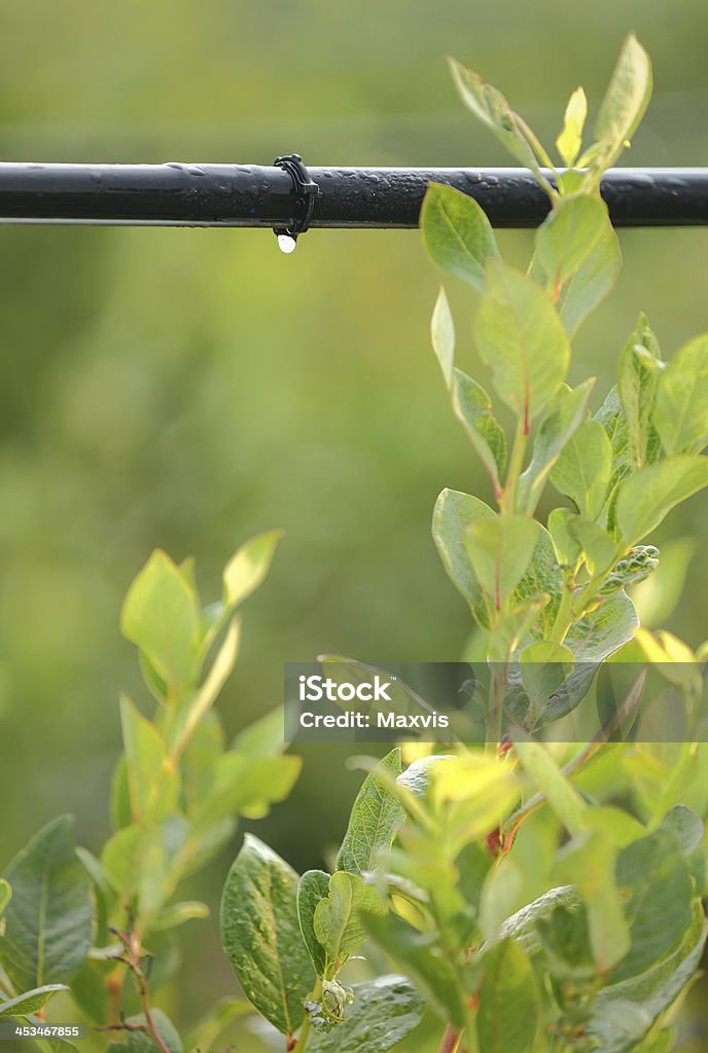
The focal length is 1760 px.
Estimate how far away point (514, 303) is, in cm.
36.9
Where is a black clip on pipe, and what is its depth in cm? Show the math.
Position in the image: (301, 198)
Edge pixels: (291, 251), (298, 154)
Span in pixels = sqrt((298 - 291)**2 + (251 - 154)**2) = 97 px
Actual span ~ 2.8 cm
Distance from the camera = focal length * actual span / span in pixels = 1760 * 2.8 / 97 = 50.8 cm
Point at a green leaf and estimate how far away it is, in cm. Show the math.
Position in the image: (266, 935)
Edge pixels: (247, 834), (284, 1035)
Span in pixels = sqrt((284 - 247)**2 + (1035 - 834)**2) = 204 px
Actual span ~ 4.9 cm
Distance from the camera = focal length * actual span / span in pixels = 1760 * 4.9 / 204 = 42.3 cm
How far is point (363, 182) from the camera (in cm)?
51.1
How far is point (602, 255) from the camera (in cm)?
38.3
